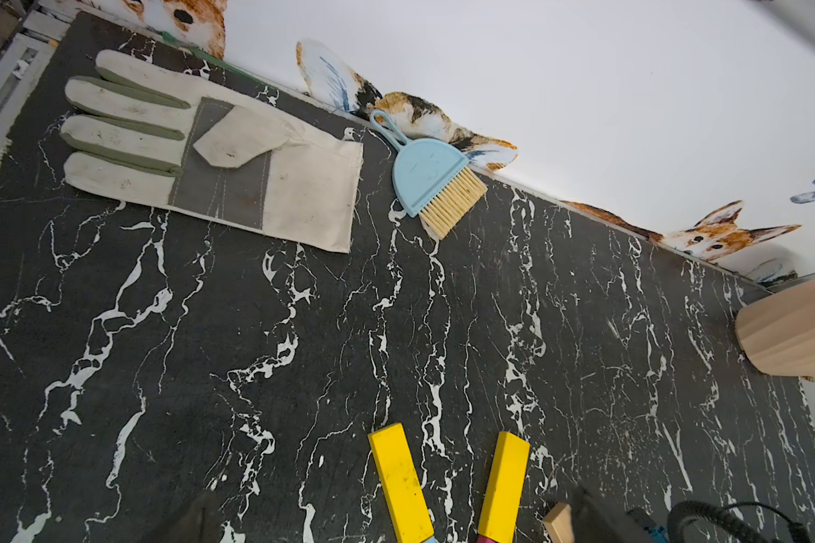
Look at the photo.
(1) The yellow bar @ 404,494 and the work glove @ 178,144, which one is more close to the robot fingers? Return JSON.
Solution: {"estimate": "yellow bar"}
